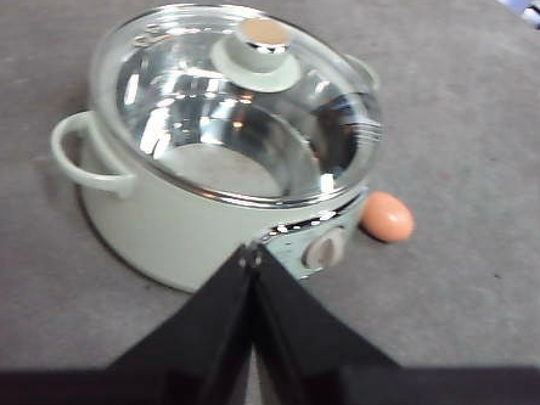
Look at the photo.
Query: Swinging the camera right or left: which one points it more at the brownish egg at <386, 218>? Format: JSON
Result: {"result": "right"}
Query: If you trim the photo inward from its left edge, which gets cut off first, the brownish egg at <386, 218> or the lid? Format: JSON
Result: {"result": "the lid"}
